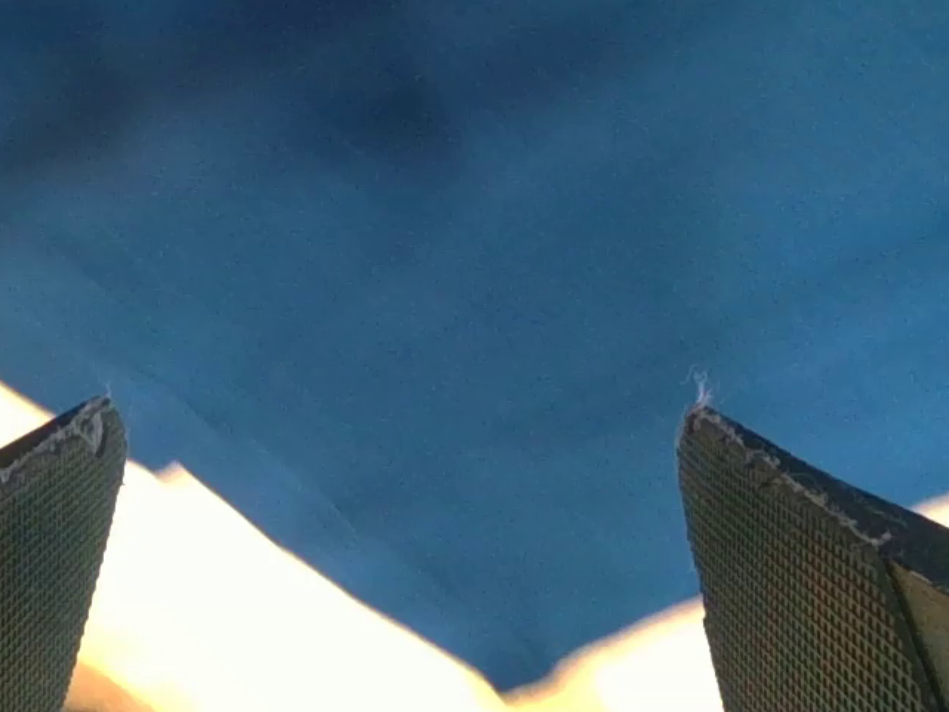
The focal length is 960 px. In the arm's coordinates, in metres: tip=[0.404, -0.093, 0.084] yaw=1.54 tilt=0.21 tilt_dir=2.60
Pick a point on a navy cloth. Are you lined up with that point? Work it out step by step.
Navy cloth: at (404, 104)
Going straight down, the gripper lands at: (365, 180)
Gap right in the image ≈ 0.008 m
Gap up in the image ≈ 0.018 m
Image right, in the arm's axes = (cos(yaw), sin(yaw)) = (cos(1.54), sin(1.54)) = (0.031, 1.000)
Image up, in the arm's axes = (-sin(yaw), cos(yaw)) = (-1.000, 0.031)
Move = gap right × image right + gap up × image up = 0.008 × (0.031, 1.000) + 0.018 × (-1.000, 0.031) = (-0.018, 0.009) m
Goal = tip + move = (0.404, -0.093) + (-0.018, 0.009) = (0.386, -0.084) m
Distance to move = √((-0.018)² + 0.009²) = 0.02012 m
Lined up (within 0.02 m)? 0.02012 ≥ 0.02, so no
